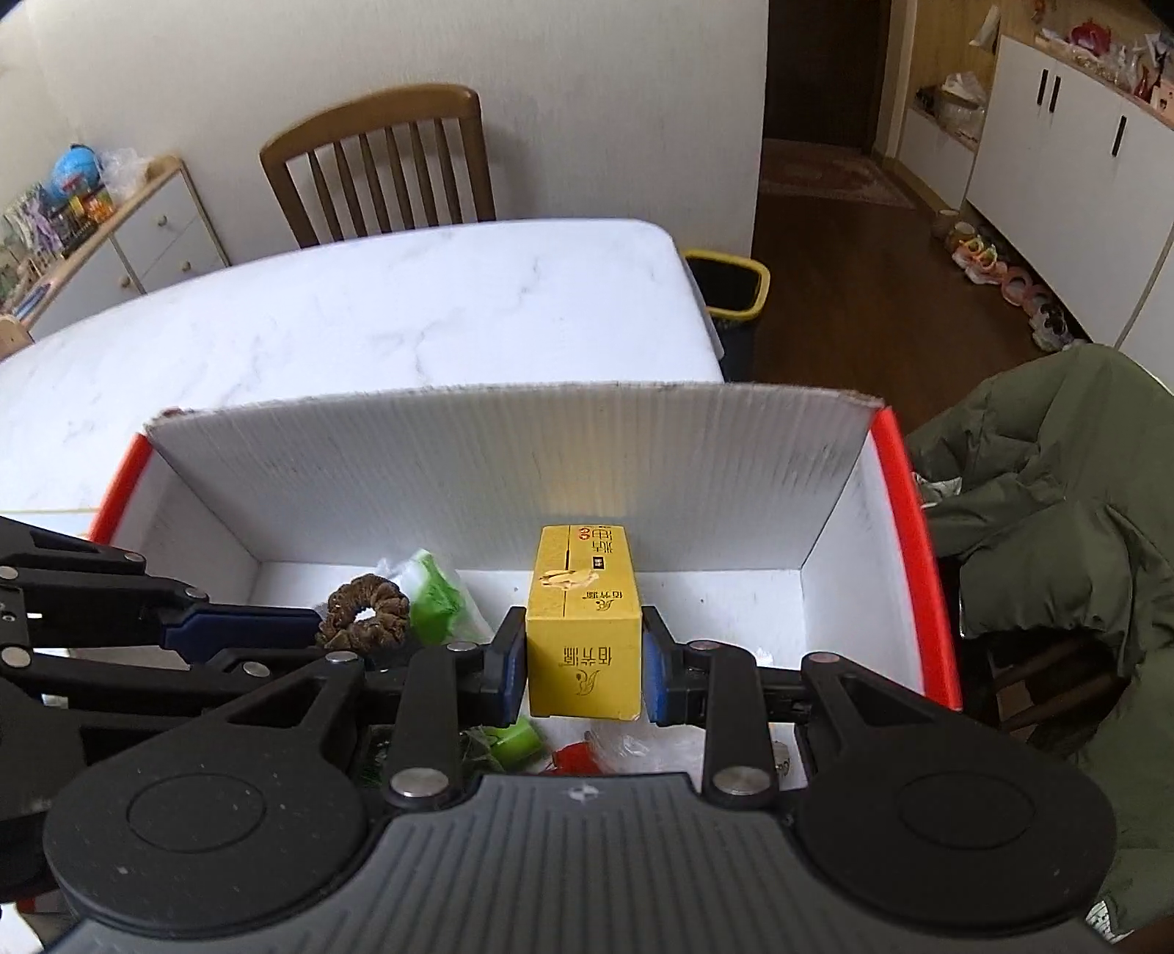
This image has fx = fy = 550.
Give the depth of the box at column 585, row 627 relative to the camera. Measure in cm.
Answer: 12.4 cm
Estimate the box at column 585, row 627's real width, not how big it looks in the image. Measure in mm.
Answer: 27 mm
